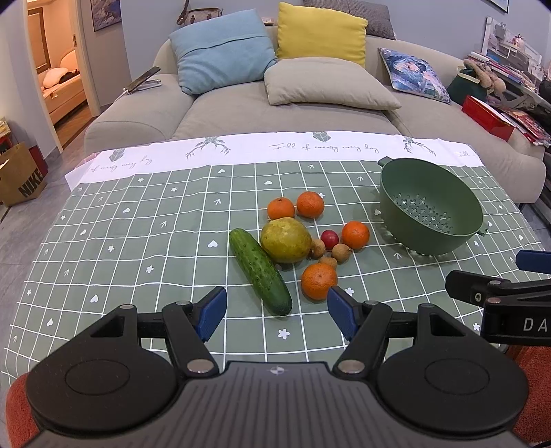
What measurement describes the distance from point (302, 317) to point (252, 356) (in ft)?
0.260

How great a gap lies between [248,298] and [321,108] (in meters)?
0.661

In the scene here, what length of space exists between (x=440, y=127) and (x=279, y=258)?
82.7 cm

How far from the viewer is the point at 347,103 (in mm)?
737

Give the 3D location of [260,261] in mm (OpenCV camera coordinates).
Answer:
(-21, 38, 322)

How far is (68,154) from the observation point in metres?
1.545

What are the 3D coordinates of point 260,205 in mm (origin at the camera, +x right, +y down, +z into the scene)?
(-28, -43, 444)

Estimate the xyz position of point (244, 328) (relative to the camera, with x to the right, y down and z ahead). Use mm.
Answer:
(-39, 119, 294)

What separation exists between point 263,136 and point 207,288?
0.433 metres

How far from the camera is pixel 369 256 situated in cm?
36.8

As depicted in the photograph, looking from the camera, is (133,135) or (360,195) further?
(133,135)

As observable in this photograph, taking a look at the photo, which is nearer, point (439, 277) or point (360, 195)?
point (439, 277)

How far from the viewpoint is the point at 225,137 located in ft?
2.053

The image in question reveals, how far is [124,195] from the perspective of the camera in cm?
46.9

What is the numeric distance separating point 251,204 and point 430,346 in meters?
0.405

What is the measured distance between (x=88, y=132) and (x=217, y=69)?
56.8cm

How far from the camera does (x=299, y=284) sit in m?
0.337

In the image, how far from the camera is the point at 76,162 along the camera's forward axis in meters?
1.422

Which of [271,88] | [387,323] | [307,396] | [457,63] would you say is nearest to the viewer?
[307,396]

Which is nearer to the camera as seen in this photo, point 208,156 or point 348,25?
point 208,156

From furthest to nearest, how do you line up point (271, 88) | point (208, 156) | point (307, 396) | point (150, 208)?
point (271, 88) > point (208, 156) > point (150, 208) > point (307, 396)

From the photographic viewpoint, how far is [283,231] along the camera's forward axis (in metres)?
0.323

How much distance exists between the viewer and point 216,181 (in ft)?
1.609
